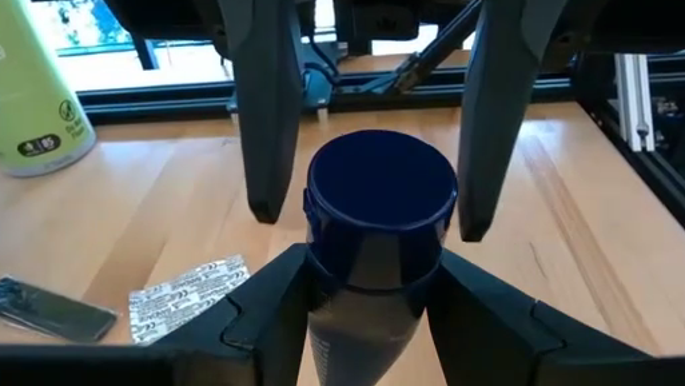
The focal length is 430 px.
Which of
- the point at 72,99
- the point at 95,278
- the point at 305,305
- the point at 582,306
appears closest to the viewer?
the point at 305,305

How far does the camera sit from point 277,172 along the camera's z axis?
0.092 meters

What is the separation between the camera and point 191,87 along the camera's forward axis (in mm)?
573

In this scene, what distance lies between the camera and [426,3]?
0.445ft

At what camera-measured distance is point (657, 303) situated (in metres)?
0.296

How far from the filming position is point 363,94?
0.518 metres

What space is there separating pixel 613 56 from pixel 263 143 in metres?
0.507

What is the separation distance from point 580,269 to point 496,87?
0.281 m

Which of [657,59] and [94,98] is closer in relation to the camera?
[657,59]

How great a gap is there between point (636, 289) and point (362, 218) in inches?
12.19

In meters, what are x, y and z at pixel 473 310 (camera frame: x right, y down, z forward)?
(0.023, 0.021, 0.078)

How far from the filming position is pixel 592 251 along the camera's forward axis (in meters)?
0.335

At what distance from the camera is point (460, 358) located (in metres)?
0.085

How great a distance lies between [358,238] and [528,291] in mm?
271

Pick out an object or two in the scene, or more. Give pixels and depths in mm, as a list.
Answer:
- navy mini tube (382, 197): 80 mm

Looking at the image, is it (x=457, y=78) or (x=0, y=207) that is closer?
(x=0, y=207)

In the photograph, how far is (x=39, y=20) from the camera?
427 millimetres

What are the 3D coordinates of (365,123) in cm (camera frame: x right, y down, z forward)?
(2.6, -8.2, 50.8)
